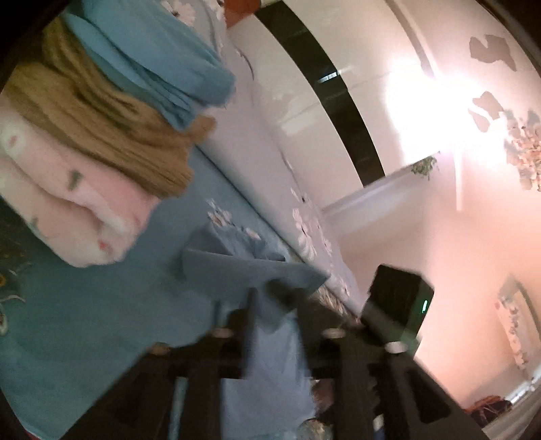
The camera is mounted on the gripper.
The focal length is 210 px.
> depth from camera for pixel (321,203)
2.22 m.
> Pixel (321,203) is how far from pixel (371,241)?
1.27 m.
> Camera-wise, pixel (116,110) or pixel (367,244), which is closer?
Pixel (116,110).
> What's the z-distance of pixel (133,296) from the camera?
0.21 m.
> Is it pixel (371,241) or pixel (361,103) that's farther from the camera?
Pixel (371,241).
